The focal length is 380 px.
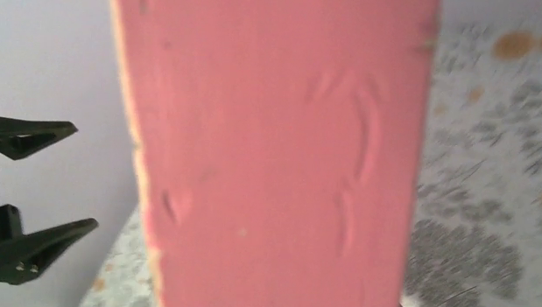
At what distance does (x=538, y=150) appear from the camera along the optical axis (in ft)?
1.149

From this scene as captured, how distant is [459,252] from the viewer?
35.7 centimetres

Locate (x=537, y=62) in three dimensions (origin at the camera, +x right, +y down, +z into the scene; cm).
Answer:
(27.8, -9.5, 38.7)

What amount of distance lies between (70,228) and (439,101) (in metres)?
0.409

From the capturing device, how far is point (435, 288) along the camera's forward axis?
14.07 inches

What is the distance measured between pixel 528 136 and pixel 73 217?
2.695 feet

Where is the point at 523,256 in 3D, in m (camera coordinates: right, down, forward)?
(0.218, 0.089, 0.321)

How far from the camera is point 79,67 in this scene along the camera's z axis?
0.744 meters

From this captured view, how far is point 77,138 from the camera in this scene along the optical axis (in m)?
0.772

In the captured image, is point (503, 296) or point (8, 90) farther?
point (8, 90)

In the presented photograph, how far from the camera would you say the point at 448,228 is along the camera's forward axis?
373mm

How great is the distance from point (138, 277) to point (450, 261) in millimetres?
556

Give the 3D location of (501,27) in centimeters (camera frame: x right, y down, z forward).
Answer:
(26.9, -14.7, 43.2)

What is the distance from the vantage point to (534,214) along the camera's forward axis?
1.082 ft

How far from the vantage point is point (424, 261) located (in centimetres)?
37.5

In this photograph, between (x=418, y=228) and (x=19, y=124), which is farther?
(x=418, y=228)

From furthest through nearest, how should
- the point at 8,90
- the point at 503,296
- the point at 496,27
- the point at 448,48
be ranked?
the point at 8,90
the point at 448,48
the point at 496,27
the point at 503,296

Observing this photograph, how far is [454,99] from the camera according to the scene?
0.431m

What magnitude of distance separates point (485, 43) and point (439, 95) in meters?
0.080

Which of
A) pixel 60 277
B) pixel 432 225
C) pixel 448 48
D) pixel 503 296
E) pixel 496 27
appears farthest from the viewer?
pixel 60 277

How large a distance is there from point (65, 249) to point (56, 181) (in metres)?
0.521

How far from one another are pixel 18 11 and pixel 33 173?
0.994 ft

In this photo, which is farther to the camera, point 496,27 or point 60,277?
point 60,277
